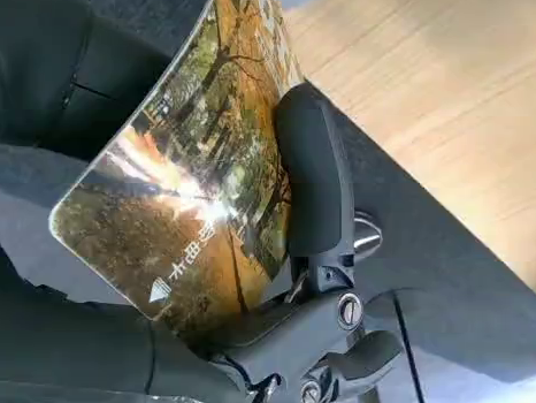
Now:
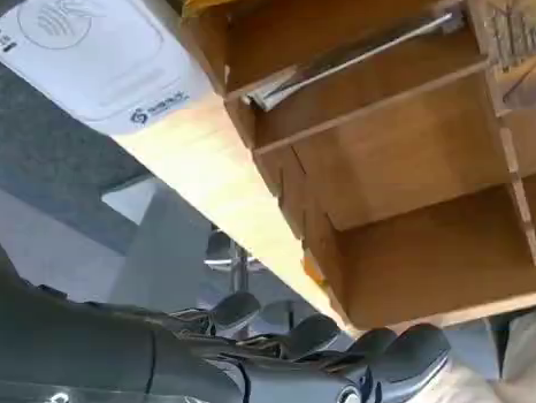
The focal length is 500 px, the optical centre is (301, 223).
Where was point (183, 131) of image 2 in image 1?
[364, 8]
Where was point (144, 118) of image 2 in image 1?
out of view
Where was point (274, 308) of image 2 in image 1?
[378, 299]
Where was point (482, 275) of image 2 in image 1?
out of view
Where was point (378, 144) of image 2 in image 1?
out of view
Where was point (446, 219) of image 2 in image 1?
out of view
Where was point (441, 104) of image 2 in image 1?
out of view
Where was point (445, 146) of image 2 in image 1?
out of view
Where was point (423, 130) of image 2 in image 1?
out of view
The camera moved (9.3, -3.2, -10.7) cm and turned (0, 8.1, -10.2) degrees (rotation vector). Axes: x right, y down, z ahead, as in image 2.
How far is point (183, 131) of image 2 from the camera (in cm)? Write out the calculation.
Match in image 1: (364, 8)
Lens distortion: small
Corrected for the turn = (364, 8) rotated by (0, -8.1, 10.2) degrees = (330, 19)
Parallax in x = 330 - 183 = 147 px
Pixels from centre = 330 - 301 = 29 px
Depth = (focal length * move right - pixels from centre * move ahead) / parallax = (500 * 9.3 - 29 * (-10.7)) / 147 = (4650 - (-310.3)) / 147 = 4960.3 / 147 = 33.7 cm
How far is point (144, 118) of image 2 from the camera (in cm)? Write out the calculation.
Match in image 1: out of view, so can't triangulate
Estimated depth: about 28.3 cm
